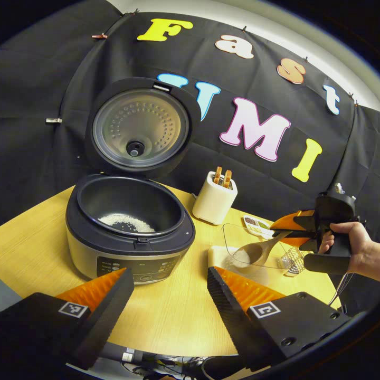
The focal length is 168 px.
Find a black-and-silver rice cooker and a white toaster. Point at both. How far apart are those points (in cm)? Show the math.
Black-and-silver rice cooker: pixel (129, 233), depth ≈ 22.3 cm
White toaster: pixel (214, 200), depth ≈ 57.9 cm
Gap across the image ≈ 21.6 cm
Depth gap = 57.9 - 22.3 = 35.6 cm
Straight-line distance = √(gap across the image² + depth gap²) = √(21.6² + 35.6²) = 41.6 cm
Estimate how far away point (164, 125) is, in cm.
33.5
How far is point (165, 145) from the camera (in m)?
0.375
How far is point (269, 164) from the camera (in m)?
0.808
